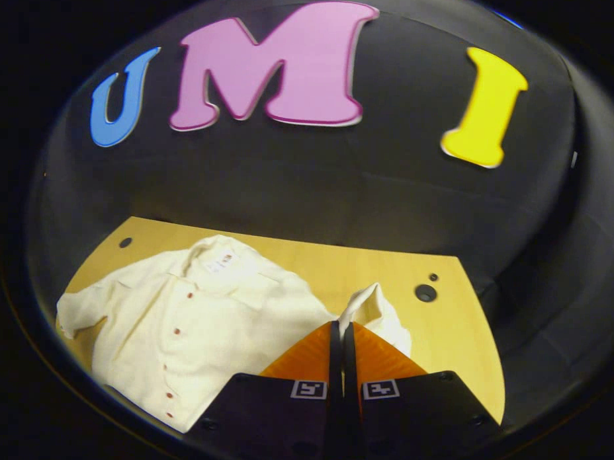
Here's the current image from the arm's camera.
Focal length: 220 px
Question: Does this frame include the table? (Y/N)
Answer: Y.

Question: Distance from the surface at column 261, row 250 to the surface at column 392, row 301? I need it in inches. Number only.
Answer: 12.9

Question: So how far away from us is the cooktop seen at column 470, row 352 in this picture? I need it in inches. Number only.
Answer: No cooktop in this image.

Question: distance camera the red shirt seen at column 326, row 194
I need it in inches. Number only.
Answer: Can't see any red shirt.

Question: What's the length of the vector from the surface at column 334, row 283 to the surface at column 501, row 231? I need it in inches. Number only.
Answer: 19.8

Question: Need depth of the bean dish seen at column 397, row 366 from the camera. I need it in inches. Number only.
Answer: Not in view.

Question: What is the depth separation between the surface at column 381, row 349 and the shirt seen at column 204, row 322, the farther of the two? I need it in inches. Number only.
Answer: 7.6

